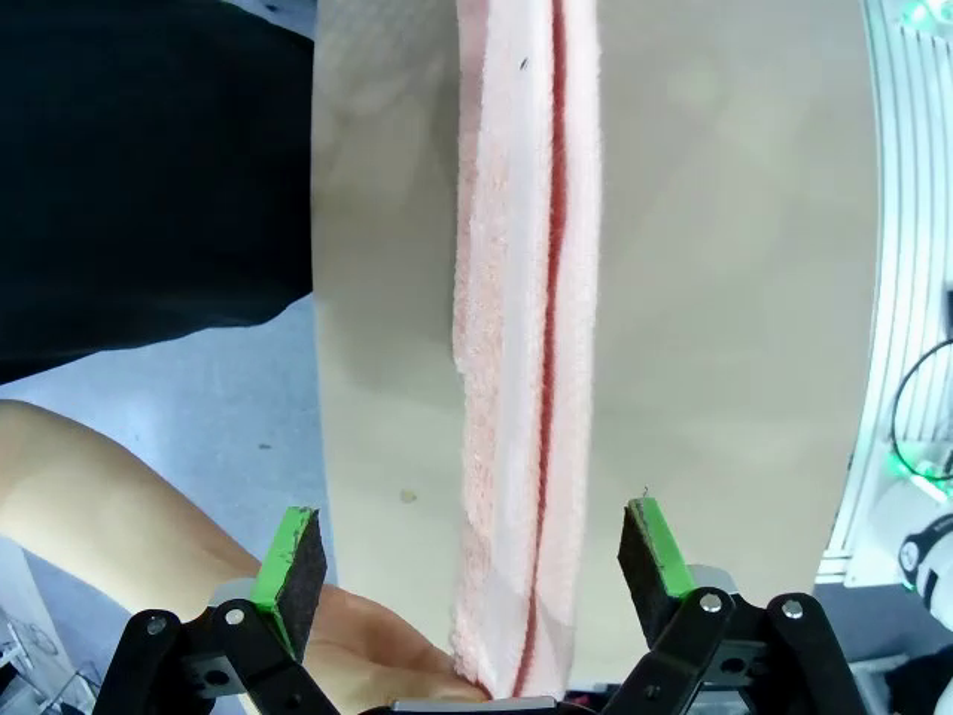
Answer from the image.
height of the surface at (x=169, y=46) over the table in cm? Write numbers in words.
seventeen centimetres
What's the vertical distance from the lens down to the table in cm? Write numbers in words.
fifty-two centimetres
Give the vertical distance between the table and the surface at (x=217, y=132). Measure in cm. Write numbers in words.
eleven centimetres
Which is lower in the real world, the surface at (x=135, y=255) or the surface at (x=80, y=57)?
the surface at (x=135, y=255)
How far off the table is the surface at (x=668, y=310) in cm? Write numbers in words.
zero centimetres
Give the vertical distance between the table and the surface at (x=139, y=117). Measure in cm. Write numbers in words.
twenty centimetres
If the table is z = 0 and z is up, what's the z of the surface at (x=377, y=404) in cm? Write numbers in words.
zero centimetres
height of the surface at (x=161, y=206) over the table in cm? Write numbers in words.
seventeen centimetres
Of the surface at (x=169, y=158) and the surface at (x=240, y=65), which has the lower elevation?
the surface at (x=240, y=65)
